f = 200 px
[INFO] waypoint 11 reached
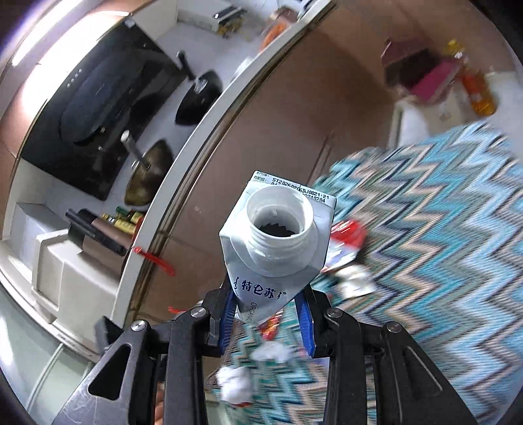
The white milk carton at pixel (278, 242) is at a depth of 3 inches.
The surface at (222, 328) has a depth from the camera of 3 inches.
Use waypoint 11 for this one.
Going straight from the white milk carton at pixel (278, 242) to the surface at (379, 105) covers 45 inches.
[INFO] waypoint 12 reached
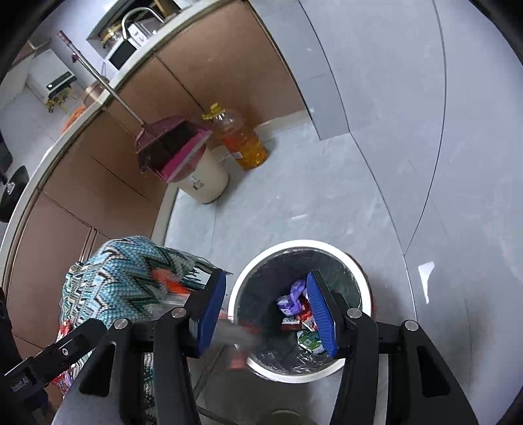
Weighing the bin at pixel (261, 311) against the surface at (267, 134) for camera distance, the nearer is the bin at pixel (261, 311).
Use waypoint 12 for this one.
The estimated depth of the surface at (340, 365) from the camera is 8 inches.
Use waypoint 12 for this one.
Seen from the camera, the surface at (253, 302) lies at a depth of 15 inches.
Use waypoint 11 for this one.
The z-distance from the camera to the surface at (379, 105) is 32 inches.
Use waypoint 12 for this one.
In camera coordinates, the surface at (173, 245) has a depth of 37 inches.
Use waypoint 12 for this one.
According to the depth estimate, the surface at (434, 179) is 8 inches from the camera.
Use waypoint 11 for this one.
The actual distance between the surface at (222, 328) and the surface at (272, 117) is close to 25 inches.
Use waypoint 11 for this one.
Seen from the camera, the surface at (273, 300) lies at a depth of 3 inches.
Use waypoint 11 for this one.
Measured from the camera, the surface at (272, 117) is 23 inches away.
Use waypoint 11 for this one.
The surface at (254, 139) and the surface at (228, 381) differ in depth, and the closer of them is the surface at (228, 381).
